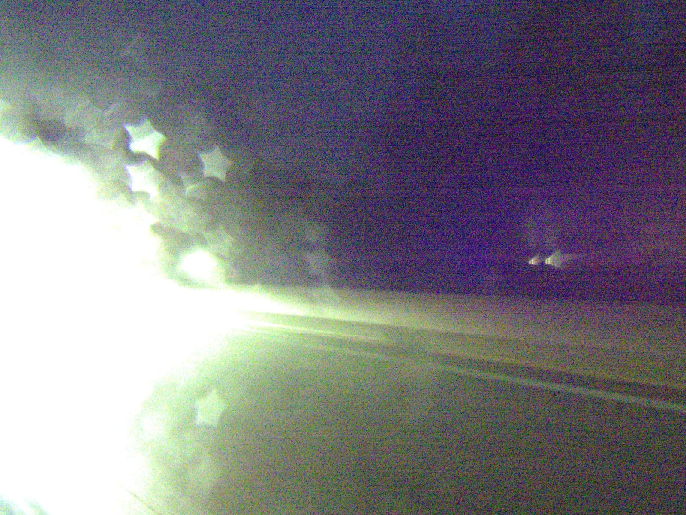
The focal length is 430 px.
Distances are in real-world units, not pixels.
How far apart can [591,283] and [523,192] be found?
2812 cm

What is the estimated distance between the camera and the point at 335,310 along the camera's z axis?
8372mm

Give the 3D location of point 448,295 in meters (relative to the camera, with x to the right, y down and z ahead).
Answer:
(1.70, 0.60, 6.88)

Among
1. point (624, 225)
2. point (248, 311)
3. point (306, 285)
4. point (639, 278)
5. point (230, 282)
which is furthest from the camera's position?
point (624, 225)

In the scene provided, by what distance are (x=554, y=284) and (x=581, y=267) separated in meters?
0.96

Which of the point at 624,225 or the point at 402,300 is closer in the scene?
the point at 402,300

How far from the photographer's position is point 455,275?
8.33 metres

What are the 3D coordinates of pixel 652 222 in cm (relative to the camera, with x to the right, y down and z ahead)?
(2344, -259, 3246)

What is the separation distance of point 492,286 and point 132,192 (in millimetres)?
5473

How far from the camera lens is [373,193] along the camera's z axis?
44.0m

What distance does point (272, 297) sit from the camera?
9.65 meters

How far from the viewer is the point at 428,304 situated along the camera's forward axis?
278 inches

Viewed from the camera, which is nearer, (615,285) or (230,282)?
(615,285)

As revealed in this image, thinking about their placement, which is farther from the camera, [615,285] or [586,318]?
[615,285]

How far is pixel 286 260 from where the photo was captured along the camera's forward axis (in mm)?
12930

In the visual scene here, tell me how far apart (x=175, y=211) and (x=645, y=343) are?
5472mm

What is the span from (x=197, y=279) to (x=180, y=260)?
5622mm

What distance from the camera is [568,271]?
25.3ft

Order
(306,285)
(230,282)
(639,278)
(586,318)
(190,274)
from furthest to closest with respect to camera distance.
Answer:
(190,274) > (230,282) > (306,285) > (639,278) > (586,318)

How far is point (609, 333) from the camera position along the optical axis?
213 inches

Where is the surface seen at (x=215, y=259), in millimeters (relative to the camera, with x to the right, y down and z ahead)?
(-4573, 59, 15357)

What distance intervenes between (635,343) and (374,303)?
398 cm

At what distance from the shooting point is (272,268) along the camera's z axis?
12.4m
